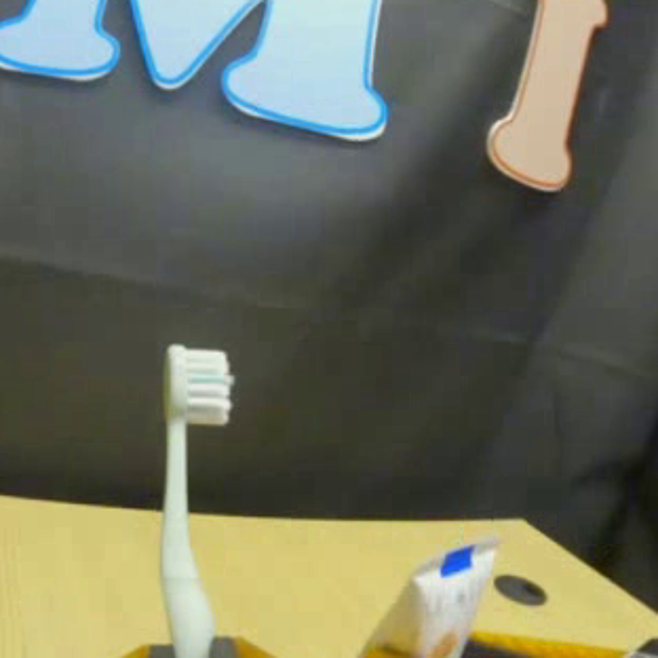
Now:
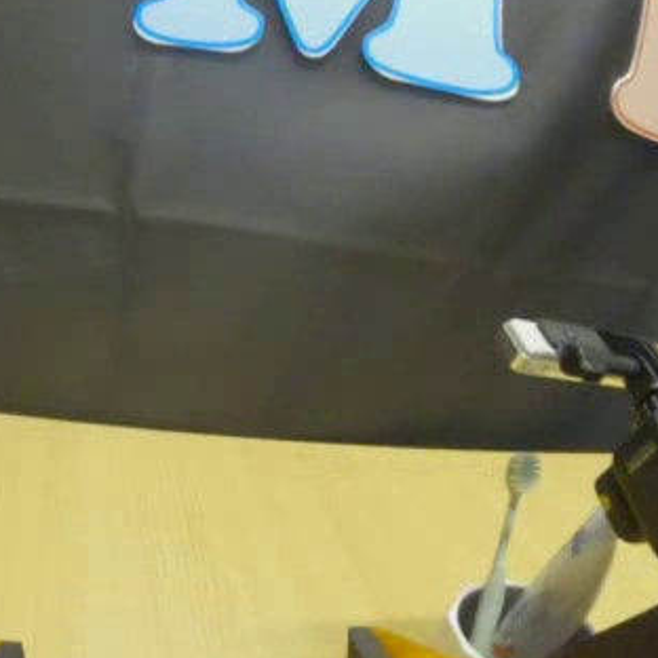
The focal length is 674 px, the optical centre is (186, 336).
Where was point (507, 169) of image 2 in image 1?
[368, 213]
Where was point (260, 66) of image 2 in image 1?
[112, 96]
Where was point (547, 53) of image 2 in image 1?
[420, 91]
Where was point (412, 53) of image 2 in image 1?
[273, 87]
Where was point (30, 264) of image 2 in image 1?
out of view
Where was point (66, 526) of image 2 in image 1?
out of view
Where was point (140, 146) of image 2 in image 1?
out of view
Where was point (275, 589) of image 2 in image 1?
out of view
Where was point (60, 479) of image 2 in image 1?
out of view
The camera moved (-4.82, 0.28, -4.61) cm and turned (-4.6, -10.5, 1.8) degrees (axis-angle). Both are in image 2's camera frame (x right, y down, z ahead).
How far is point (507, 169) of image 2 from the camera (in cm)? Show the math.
Match in image 1: (368, 213)
Lens distortion: too large to triangulate
Estimated depth ~ 66.5 cm
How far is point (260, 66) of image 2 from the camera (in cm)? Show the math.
Match in image 1: (112, 96)
Lens distortion: too large to triangulate
Estimated depth ~ 62.4 cm
